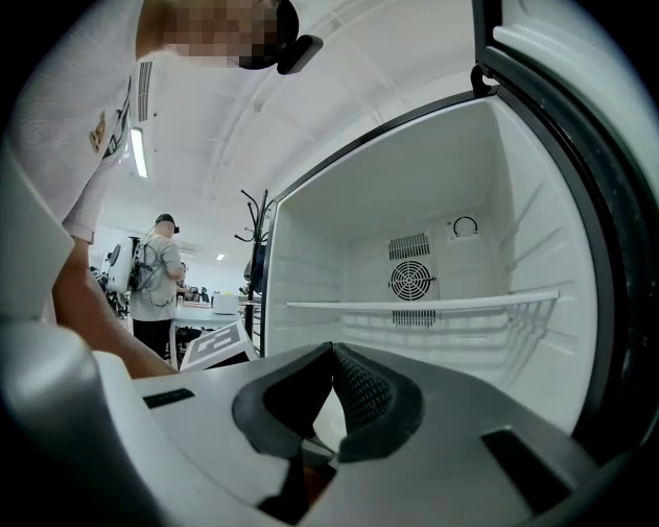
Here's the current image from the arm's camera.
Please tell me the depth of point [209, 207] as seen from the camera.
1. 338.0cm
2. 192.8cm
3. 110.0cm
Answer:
1. 338.0cm
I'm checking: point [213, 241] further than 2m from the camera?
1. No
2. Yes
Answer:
2. Yes
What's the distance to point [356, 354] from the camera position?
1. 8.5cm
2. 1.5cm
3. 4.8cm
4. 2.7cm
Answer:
1. 8.5cm
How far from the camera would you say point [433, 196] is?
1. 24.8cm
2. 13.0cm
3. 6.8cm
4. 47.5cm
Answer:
1. 24.8cm
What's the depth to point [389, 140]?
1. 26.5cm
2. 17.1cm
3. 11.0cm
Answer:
2. 17.1cm
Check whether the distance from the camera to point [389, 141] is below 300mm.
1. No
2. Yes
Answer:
2. Yes
